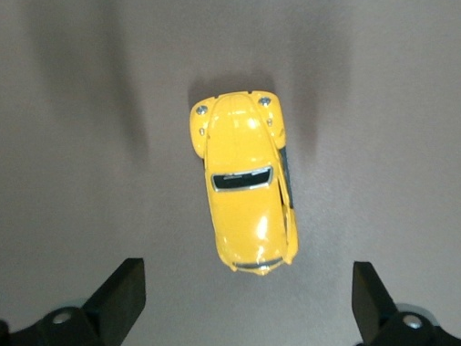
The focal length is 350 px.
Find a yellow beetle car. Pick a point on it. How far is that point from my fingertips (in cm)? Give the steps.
Where the fingertips would meet: at (249, 281), depth ≈ 16.4 cm
Yellow beetle car: at (245, 180), depth ≈ 17.2 cm
Forward = object depth - fingertip depth = 17.2 - 16.4 = 0.8 cm
Right of the fingertips ≈ -0.2 cm
Down from the fingertips ≈ -4.6 cm
Straight-line distance = √(forward² + right² + down²) = √(0.8² + (-0.2)² + (-4.6)²) = 4.7 cm
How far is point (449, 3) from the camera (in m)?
0.182
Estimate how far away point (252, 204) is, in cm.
17.5
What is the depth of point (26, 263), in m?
0.222
